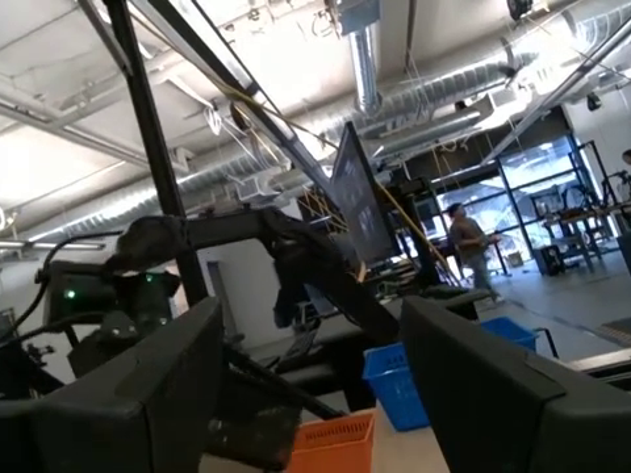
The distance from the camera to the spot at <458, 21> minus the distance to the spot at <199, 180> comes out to -2.4 feet.
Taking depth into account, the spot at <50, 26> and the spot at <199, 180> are 7.3 feet apart.
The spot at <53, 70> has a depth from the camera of 9.2 feet.
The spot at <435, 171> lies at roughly 18.5 feet from the camera.
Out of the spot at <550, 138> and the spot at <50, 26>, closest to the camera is the spot at <50, 26>.
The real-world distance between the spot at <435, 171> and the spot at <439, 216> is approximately 1.9 feet.
